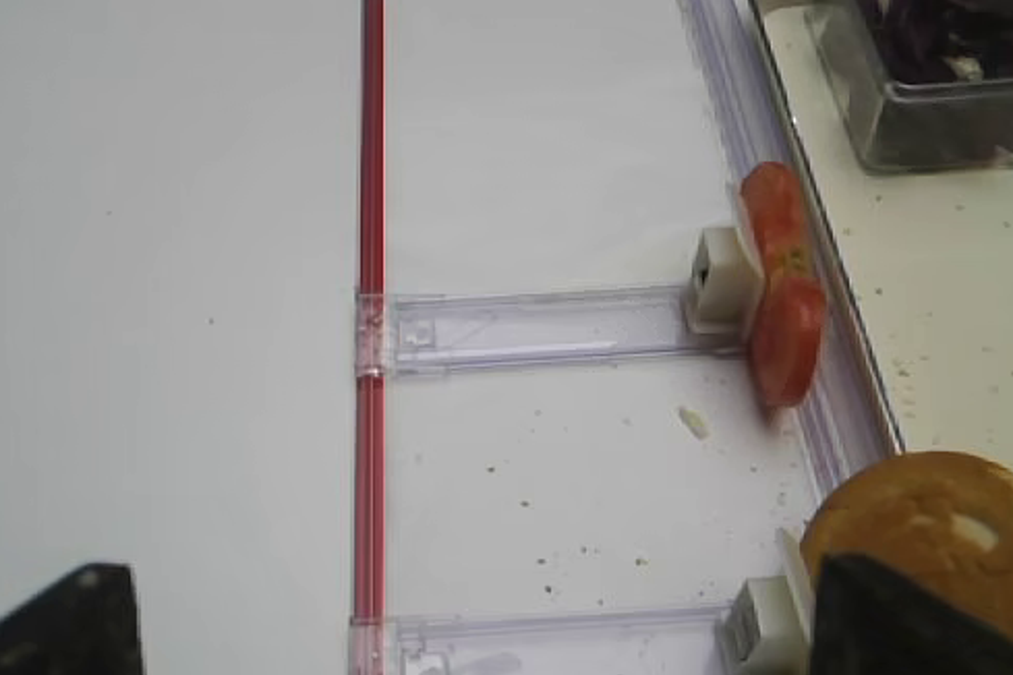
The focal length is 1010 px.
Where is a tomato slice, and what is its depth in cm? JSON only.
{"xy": [788, 324], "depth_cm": 35.1}
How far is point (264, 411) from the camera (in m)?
0.392
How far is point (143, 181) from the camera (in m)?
0.463
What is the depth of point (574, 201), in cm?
44.7
